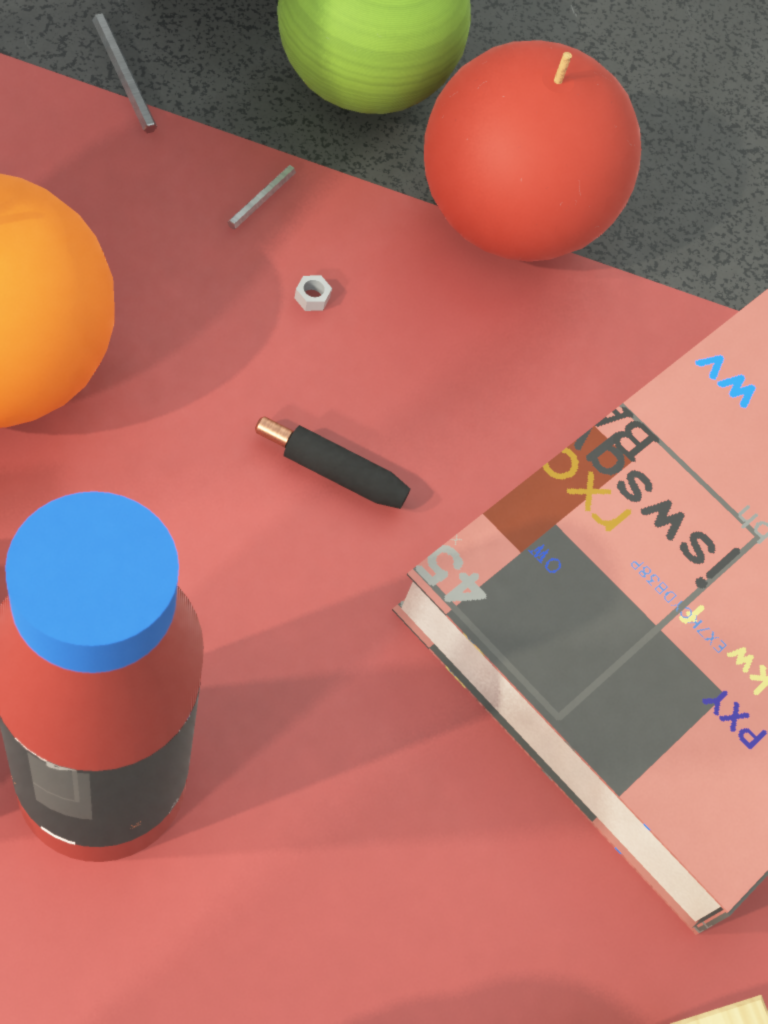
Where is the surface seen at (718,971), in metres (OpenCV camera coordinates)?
(0.086, 0.118, 0.368)

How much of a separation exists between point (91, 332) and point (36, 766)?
0.128 metres

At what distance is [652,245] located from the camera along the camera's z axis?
476mm

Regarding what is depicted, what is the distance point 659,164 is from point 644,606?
7.18 inches

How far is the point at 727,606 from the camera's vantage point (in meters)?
0.389

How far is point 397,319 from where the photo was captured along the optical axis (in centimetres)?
44.5

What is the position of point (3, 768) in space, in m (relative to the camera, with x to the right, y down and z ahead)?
(-0.096, 0.065, 0.362)

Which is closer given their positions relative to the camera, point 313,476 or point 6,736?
point 6,736

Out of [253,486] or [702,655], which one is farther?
[253,486]

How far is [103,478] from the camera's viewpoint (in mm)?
404

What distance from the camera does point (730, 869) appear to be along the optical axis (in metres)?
0.355

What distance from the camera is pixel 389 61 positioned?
0.442m

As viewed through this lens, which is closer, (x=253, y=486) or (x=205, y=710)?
(x=205, y=710)

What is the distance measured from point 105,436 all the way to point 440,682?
0.387 ft

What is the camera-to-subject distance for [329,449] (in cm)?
40.8

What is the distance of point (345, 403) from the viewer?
42.8cm

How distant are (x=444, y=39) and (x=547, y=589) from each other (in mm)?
181
